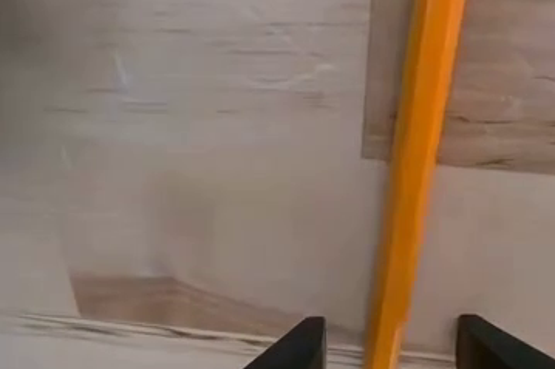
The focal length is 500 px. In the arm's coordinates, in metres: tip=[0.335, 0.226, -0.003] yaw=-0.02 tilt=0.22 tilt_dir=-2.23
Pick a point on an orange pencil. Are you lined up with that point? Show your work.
Orange pencil: at (404, 255)
Spot straight below the gripper: (398, 335)
Error right in the picture ≈ 0.001 m
Error up in the picture ≈ 0.021 m
Picture right, in the arm's axes = (cos(yaw), sin(yaw)) = (cos(-0.02), sin(-0.02)) = (1.000, -0.020)
Picture up, in the arm's axes = (-sin(yaw), cos(yaw)) = (0.020, 1.000)
Move = error right * picture right + error up * picture up = 0.001 * (1.000, -0.020) + 0.021 * (0.020, 1.000) = (0.001, 0.021) m
Goal = tip + move = (0.335, 0.226) + (0.001, 0.021) = (0.336, 0.247) m
Distance to move = sqrt(0.001^2 + 0.021^2) = 0.021 m
Lined up (within 0.02 m)? 0.021 >= 0.02, so no
